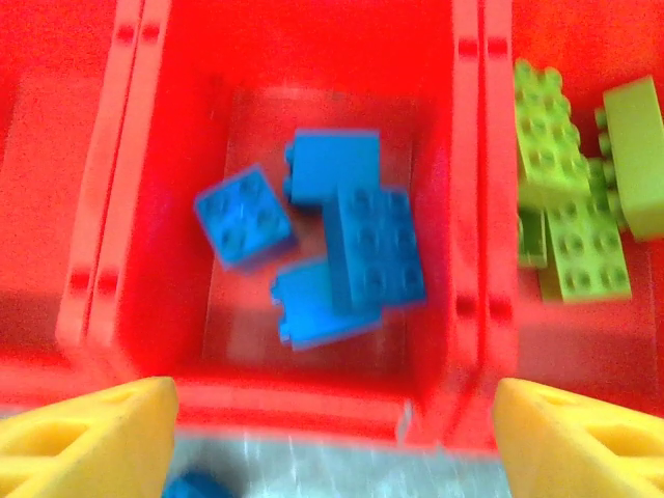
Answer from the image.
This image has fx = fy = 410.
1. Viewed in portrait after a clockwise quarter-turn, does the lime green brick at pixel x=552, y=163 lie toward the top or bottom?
bottom
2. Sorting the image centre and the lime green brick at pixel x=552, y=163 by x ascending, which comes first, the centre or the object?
the centre
